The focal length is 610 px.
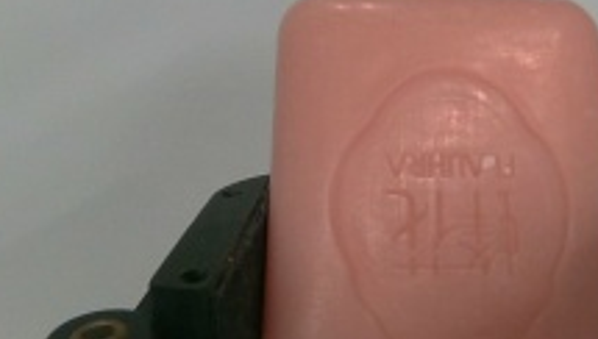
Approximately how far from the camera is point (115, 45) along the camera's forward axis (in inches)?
6.62

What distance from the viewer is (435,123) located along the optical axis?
0.245 ft

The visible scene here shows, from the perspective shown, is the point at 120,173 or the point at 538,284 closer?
the point at 538,284

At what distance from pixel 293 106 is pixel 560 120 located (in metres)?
0.034

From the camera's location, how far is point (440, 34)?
0.257ft

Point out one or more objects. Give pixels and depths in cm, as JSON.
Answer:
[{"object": "pink soap bar", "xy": [449, 257], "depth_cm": 7.0}]

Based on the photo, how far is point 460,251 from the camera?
0.070 metres

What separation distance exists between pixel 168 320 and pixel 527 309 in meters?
0.041

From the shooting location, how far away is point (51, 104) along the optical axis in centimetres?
16.3

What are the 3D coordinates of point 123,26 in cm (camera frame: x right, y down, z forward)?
(-4.6, -3.8, 17.1)

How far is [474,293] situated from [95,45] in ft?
0.435

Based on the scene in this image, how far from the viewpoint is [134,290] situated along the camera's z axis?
0.144 m

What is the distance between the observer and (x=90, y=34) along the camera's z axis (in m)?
0.170

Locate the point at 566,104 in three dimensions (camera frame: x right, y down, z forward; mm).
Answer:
(35, -8, 75)

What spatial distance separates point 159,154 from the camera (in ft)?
0.513

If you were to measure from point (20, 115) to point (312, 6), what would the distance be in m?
0.108

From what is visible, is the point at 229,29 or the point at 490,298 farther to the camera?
the point at 229,29

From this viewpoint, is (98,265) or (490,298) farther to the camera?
(98,265)
